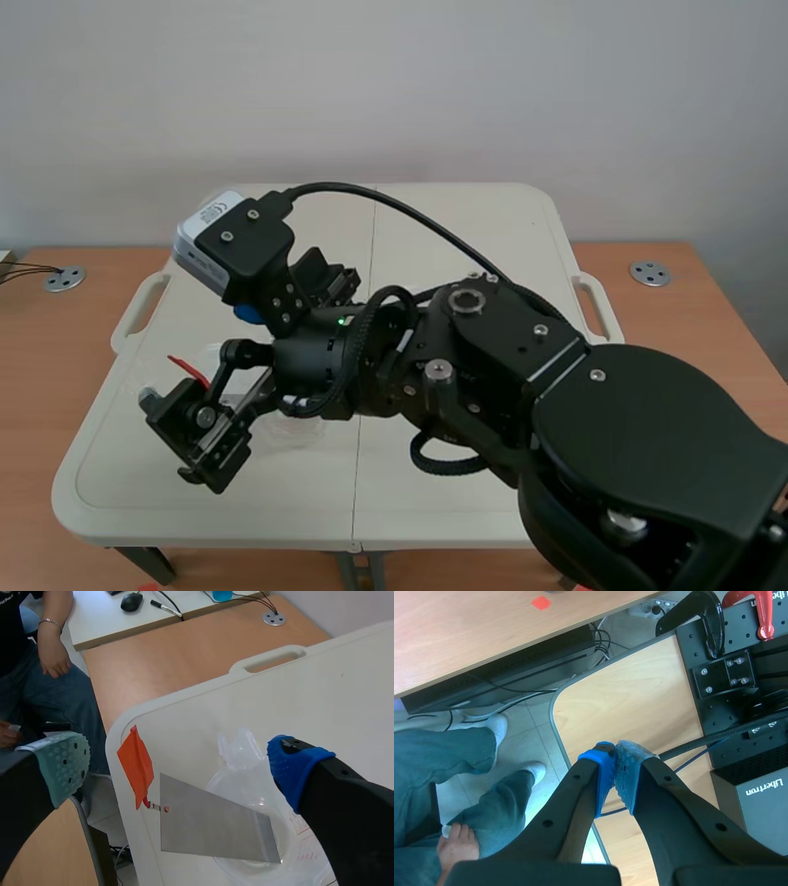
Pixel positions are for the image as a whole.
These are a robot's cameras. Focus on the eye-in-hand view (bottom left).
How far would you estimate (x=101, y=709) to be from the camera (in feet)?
2.00

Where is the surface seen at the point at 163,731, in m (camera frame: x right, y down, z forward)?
(-0.046, -0.007, 0.302)

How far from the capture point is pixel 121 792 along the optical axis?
0.26 metres

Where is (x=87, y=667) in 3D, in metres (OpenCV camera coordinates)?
(-0.323, -0.198, 0.679)

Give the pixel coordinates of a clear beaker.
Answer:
[293,856]

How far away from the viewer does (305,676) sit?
346 millimetres

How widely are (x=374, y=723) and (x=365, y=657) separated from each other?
0.12 m

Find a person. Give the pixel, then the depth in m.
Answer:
(55, 659), 0.752 m

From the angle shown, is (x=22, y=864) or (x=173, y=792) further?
(x=22, y=864)

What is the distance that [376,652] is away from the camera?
367 millimetres

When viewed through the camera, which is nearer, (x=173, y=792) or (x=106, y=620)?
(x=173, y=792)

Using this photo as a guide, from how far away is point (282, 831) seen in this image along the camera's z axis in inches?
9.50

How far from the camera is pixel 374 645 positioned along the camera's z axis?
37.6 cm

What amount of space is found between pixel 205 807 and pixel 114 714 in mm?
504

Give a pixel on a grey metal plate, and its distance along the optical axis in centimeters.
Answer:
[209, 827], 15.7 centimeters

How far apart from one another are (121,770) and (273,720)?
197 mm

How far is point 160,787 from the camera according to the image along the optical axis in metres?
0.14

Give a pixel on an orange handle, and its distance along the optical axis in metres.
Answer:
[136,763], 0.104 metres

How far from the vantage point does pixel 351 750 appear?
28.6 centimetres

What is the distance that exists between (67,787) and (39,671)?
1.01m

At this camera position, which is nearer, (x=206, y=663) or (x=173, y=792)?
(x=173, y=792)
